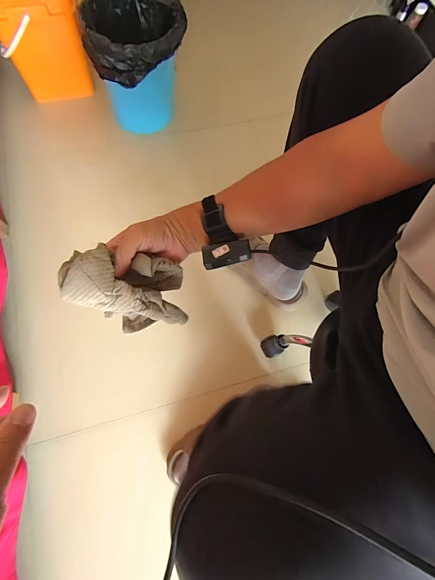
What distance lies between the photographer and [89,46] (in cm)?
65.0

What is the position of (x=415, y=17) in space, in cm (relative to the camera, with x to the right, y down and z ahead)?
(73.5, -103.7, 110.2)

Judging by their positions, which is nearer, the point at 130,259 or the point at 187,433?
the point at 130,259

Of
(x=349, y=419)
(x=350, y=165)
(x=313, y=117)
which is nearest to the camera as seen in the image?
(x=349, y=419)

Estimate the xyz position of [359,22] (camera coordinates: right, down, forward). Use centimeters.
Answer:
(18.9, -36.5, 39.1)

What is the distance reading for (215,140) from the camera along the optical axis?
993 mm

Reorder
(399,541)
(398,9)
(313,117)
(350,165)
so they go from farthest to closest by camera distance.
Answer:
(398,9), (313,117), (350,165), (399,541)

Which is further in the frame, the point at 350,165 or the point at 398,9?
the point at 398,9

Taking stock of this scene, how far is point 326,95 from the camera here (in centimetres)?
47.1

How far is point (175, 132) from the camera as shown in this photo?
0.929 metres

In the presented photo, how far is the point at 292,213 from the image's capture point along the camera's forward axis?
388 millimetres

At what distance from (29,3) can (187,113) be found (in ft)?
1.528

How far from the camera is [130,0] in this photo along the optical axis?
724 mm

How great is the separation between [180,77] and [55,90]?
407 mm

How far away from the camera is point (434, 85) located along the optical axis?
9.66 inches

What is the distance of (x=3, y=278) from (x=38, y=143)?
56.9 cm

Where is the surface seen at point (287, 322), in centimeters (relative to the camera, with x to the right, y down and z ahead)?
(18.0, 8.0, 79.5)

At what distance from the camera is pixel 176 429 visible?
675 millimetres

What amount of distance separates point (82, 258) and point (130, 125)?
0.848 m

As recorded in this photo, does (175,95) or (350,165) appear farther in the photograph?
(175,95)

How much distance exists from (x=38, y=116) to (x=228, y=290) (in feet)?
2.807

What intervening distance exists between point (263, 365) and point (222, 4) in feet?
4.853

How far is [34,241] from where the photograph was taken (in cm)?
90.5
